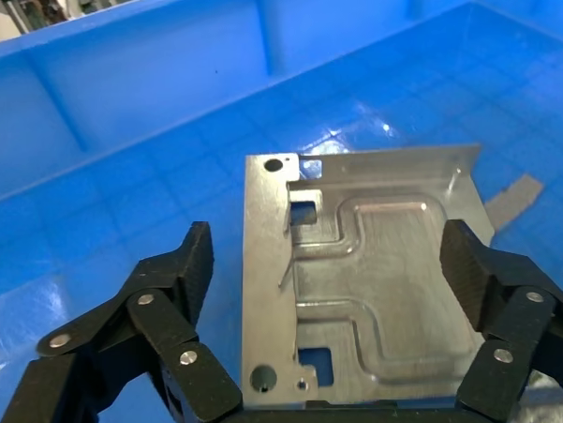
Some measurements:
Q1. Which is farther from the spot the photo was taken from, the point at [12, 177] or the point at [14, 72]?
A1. The point at [12, 177].

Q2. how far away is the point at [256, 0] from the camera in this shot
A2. 0.249 meters.

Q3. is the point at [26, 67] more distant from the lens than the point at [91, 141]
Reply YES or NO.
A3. NO.

